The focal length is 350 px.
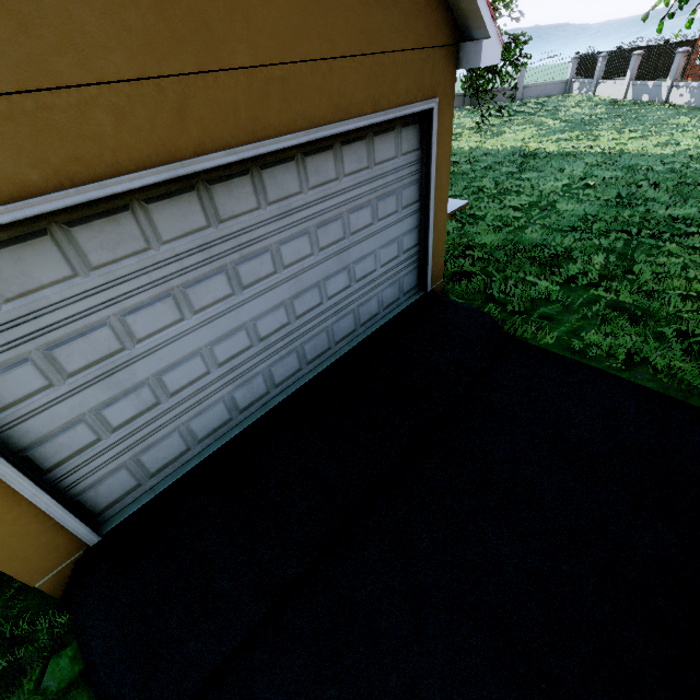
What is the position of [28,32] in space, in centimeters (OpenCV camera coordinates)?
(-160, -158, 174)

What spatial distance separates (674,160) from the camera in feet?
35.3

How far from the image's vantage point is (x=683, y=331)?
16.3 ft

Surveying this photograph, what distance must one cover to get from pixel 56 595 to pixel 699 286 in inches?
351

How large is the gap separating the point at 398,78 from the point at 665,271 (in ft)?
20.0

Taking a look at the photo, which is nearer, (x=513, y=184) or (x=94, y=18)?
(x=94, y=18)

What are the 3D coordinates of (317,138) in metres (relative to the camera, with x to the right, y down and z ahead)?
(-0.29, -1.89, 3.12)

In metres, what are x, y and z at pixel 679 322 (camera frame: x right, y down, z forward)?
(4.56, -0.39, 4.84)

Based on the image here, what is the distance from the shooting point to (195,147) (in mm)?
2469

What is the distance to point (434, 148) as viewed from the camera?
440 cm

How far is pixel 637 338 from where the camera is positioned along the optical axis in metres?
4.75

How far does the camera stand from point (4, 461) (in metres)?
2.30

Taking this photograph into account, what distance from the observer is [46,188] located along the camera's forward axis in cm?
200

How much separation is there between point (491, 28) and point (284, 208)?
3.21 meters

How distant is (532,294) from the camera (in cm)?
583

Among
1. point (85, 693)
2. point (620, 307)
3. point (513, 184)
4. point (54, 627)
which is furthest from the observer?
point (513, 184)

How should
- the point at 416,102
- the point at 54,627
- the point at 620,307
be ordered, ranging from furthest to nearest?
the point at 620,307, the point at 416,102, the point at 54,627

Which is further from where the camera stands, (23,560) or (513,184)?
(513,184)

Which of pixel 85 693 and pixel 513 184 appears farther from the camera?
pixel 513 184

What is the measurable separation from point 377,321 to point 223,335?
8.04 feet

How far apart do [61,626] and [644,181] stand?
14031 mm

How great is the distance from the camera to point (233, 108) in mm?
2559

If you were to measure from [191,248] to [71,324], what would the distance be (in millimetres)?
995
